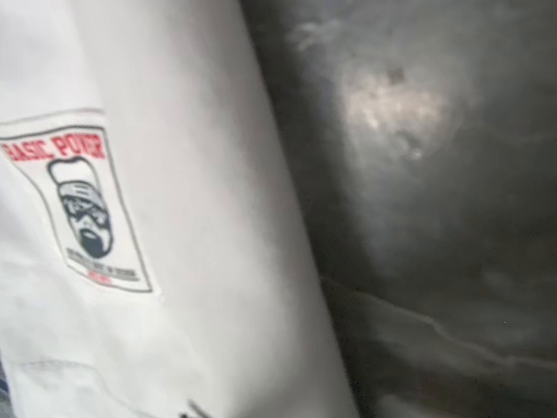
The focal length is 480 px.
I'd like the distance from the camera to the spot at pixel (498, 371). Tell me briefly.
Roughly 7.4 cm from the viewpoint.
How much extra depth does the spot at pixel (26, 389) have over the spot at pixel (290, 215)? Tell me briefly.
Looks like 13.0 cm.
Less than 3 cm between the lens and the spot at pixel (443, 143)?
No
depth of the spot at pixel (198, 153)
Tell me briefly.
7.4 cm or so.
